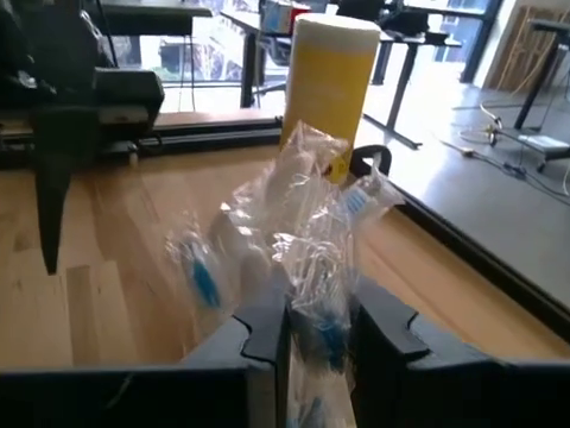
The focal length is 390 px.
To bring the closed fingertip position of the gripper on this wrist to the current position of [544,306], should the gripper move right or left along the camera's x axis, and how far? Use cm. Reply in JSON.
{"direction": "right", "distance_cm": 24.3}

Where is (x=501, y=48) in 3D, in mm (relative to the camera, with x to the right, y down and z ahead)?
(2479, -1899, 4399)

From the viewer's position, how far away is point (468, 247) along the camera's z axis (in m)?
0.436

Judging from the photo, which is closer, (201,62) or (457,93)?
(201,62)

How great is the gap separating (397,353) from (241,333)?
0.085 ft

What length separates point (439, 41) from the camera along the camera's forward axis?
8.759 ft

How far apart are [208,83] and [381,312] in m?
3.513

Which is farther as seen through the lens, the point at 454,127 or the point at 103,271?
the point at 454,127

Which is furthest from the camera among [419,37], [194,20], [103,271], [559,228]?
[419,37]

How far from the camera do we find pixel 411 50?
2.854 m

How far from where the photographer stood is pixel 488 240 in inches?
77.34

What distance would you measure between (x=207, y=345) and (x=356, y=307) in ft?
0.107

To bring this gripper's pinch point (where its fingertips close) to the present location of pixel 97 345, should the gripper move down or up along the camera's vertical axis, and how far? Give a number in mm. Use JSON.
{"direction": "down", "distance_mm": 83}

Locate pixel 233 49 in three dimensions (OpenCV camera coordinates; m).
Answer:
(-0.437, -1.384, 3.220)

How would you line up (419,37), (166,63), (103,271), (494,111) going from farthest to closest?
(494,111)
(166,63)
(419,37)
(103,271)

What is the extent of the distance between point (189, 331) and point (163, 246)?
11.6 centimetres

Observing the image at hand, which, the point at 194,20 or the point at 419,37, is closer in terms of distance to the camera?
the point at 194,20

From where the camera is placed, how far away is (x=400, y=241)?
46.3 cm

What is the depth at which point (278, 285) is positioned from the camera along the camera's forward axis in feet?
0.297

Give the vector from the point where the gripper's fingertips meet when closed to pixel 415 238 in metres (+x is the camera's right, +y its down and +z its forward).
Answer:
(0.149, 0.011, 0.362)

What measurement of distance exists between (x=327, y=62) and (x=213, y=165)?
22.0 cm

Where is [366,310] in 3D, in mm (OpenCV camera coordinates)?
(16, 19, 76)

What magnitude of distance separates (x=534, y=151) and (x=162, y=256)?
3468mm

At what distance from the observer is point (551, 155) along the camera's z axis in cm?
282.6

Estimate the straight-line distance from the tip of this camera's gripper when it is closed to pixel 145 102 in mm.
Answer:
161

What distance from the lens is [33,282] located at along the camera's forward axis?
1.102 ft

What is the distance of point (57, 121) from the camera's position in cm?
18.5
